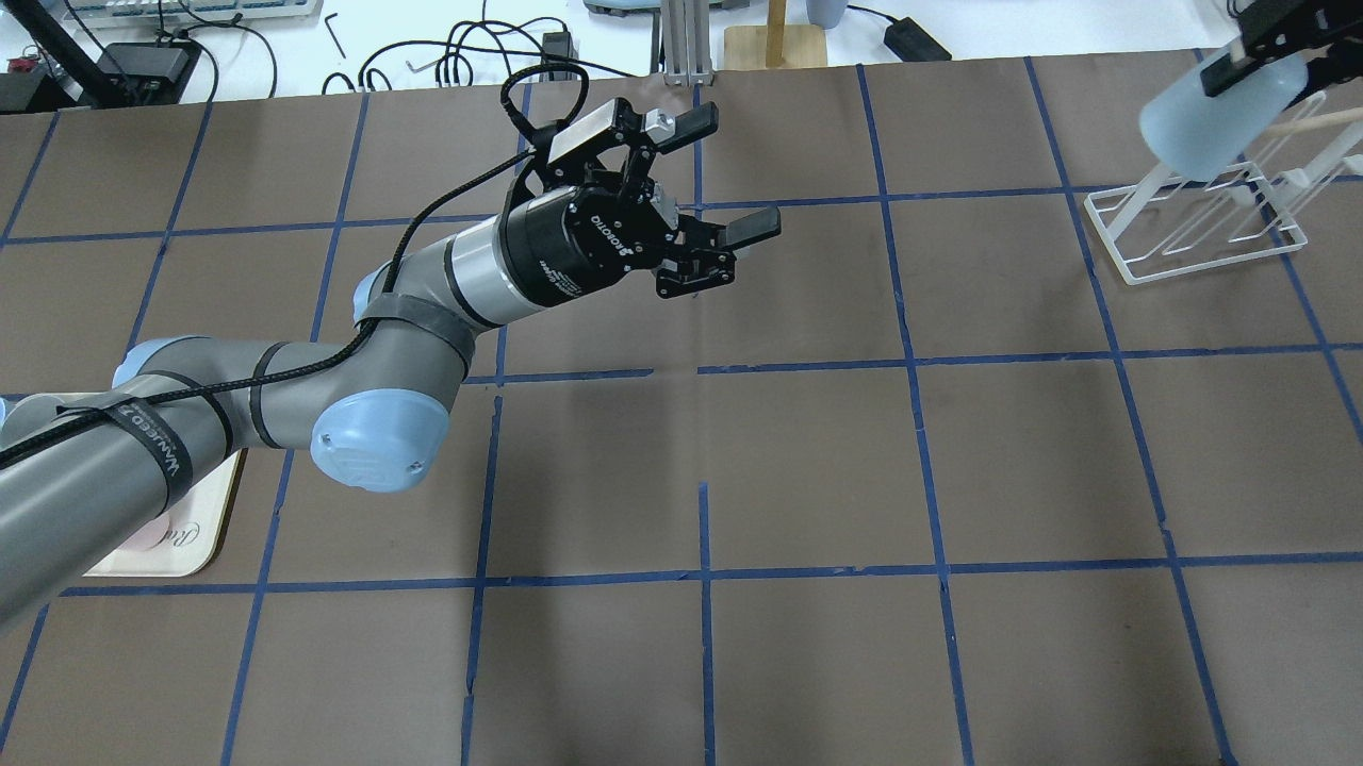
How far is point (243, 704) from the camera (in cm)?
75.5
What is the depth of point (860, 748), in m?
0.712
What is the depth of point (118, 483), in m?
0.400
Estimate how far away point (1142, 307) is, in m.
0.885
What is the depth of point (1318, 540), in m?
0.769
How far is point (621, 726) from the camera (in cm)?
73.0
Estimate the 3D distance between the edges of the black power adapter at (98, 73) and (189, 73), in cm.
13.1
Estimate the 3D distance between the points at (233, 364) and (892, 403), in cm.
65.0
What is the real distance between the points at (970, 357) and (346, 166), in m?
0.872
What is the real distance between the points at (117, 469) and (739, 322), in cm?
63.7
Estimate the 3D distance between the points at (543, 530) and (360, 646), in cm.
21.8
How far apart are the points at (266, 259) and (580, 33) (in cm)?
61.4
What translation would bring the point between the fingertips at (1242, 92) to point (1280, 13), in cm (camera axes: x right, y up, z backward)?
-4.0, 1.5, 8.5
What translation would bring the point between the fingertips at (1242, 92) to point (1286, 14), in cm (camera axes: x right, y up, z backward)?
-3.9, 1.3, 8.9
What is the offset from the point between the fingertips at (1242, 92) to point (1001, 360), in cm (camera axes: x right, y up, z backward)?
-3.9, -18.7, -32.2
